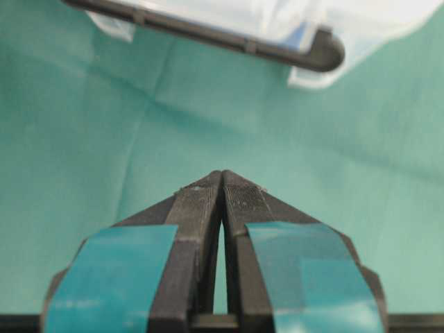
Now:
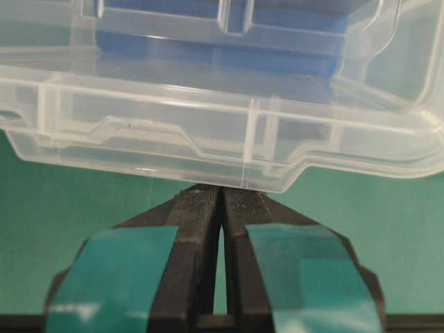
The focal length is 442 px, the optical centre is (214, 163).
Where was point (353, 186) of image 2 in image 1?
[324, 157]
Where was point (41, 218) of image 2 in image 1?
[19, 149]
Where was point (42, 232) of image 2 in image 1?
[17, 162]
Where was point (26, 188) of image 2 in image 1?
[11, 116]
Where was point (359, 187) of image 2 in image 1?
[330, 159]
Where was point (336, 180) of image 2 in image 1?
[309, 149]
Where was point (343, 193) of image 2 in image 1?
[315, 162]
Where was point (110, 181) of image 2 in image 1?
[96, 121]
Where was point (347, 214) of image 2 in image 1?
[317, 184]
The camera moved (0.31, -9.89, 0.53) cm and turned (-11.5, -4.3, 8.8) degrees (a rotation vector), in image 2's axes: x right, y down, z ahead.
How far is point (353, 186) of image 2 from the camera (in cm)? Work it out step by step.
Same point in image 1: (324, 157)
Lens distortion: small
Corrected for the turn = (324, 157) rotated by (11.5, 4.3, -8.8) degrees = (354, 45)
Disparity in y = 45 - 186 = -141 px
Pixels from centre = 45 - 163 = -118 px
Depth = (focal length * move down - pixels from centre * move ahead) / disparity = (442 * (-9.89) - (-118) * 0.53) / (-141) = (-4371.38 - (-62.54)) / (-141) = -4308.84 / (-141) = 30.6 cm
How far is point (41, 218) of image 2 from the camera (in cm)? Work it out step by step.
Same point in image 1: (19, 149)
Lens distortion: small
Corrected for the turn = (19, 149) rotated by (11.5, 4.3, -8.8) degrees = (47, 88)
Disparity in y = 88 - 218 = -130 px
Pixels from centre = 88 - 163 = -75 px
Depth = (focal length * move down - pixels from centre * move ahead) / disparity = (442 * (-9.89) - (-75) * 0.53) / (-130) = (-4371.38 - (-39.75)) / (-130) = -4331.63 / (-130) = 33.3 cm
